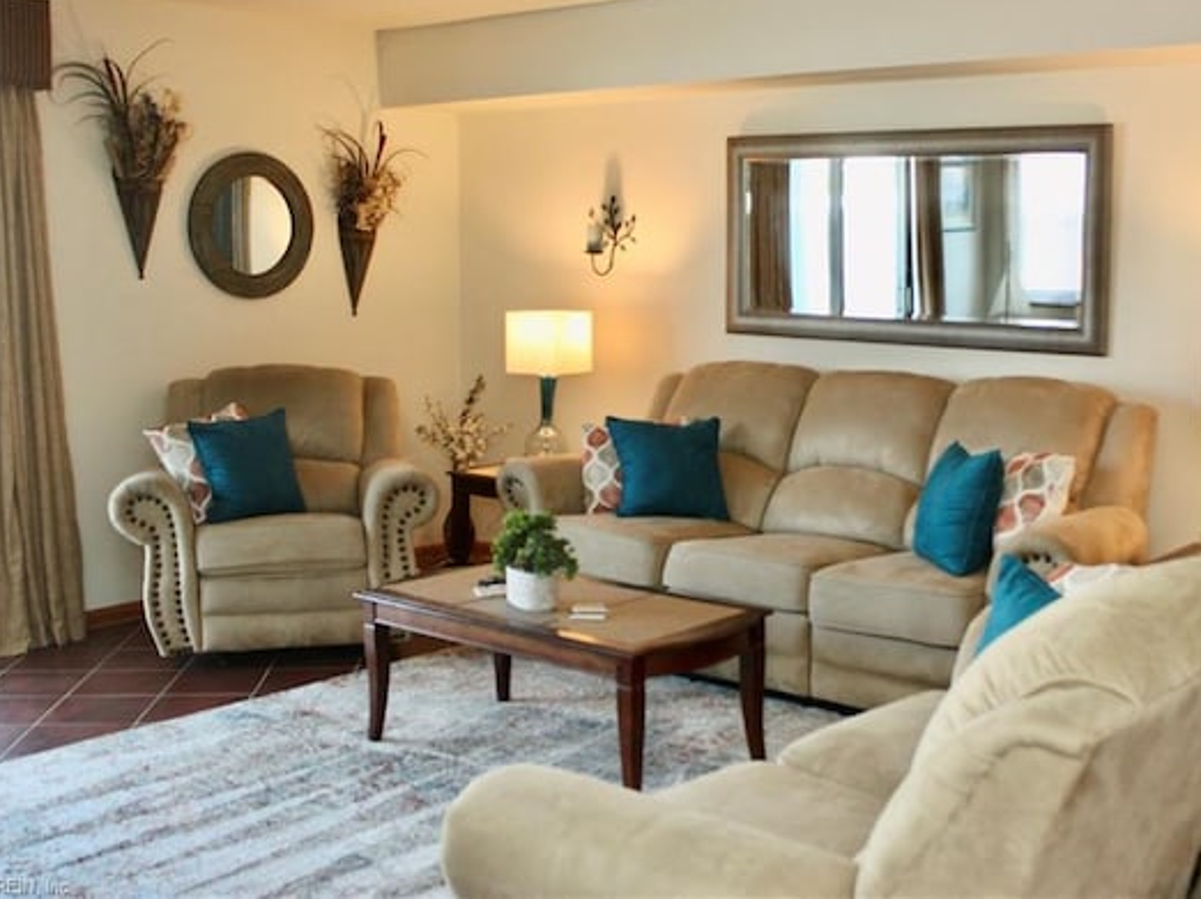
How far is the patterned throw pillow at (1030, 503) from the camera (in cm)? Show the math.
Edges: (1022, 452), (1022, 530)
True span ≈ 24.3 cm
Apparent span = 530 - 452 = 78 px
Focal length ≈ 1470 px
Distance = focal length * true span / apparent span = 1470 * 24.3 / 78 = 458.0 cm
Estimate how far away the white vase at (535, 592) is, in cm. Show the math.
Edges: (504, 589), (559, 589)
True span ≈ 15.1 cm
Apparent span = 559 - 504 = 55 px
Distance = focal length * true span / apparent span = 1470 * 15.1 / 55 = 403.6 cm
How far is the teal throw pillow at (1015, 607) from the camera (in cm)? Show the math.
Edges: (974, 652), (1059, 592)
True span ≈ 18.4 cm
Apparent span = sqrt((1059 - 974)^2 + (652 - 592)^2) = 104 px
Distance = focal length * true span / apparent span = 1470 * 18.4 / 104 = 260.1 cm
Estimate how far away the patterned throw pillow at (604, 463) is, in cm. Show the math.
Edges: (598, 424), (603, 513)
True span ≈ 33.2 cm
Apparent span = sqrt((603 - 598)^2 + (513 - 424)^2) = 89 px
Distance = focal length * true span / apparent span = 1470 * 33.2 / 89 = 548.4 cm
